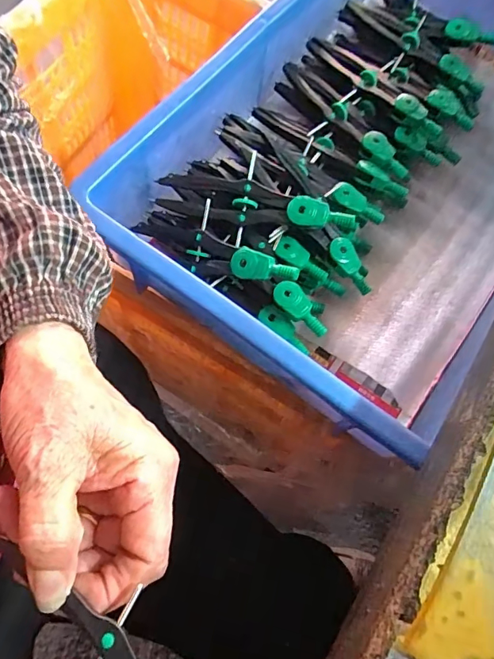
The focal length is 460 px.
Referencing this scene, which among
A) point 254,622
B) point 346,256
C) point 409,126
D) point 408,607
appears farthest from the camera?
point 254,622

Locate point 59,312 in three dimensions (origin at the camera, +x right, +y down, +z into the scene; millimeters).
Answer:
(-90, -7, 211)

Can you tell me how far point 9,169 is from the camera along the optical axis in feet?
0.85

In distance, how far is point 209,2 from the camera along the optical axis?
0.52 meters

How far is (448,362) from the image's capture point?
0.36 meters

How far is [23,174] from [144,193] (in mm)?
103

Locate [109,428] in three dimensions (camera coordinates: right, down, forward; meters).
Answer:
(-0.058, 0.042, 0.183)

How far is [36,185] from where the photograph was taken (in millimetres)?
267

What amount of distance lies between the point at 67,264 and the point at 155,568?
0.15 metres

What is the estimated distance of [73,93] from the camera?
0.55 metres

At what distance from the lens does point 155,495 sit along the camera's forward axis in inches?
7.17

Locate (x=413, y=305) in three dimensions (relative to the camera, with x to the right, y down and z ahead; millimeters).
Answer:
(126, -16, 370)

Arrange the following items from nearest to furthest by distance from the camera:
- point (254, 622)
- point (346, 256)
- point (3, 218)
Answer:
point (3, 218) → point (346, 256) → point (254, 622)

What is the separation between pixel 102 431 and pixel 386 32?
43.3 cm

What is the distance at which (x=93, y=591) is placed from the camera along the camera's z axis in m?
0.17

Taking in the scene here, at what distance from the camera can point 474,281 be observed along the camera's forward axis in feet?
1.29

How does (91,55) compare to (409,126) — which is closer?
(409,126)

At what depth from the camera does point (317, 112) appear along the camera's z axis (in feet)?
1.34

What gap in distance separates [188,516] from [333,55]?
0.47m

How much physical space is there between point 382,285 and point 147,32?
416 millimetres

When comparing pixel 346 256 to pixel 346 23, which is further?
pixel 346 23

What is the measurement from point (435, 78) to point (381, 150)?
104mm

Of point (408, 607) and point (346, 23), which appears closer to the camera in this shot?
point (408, 607)
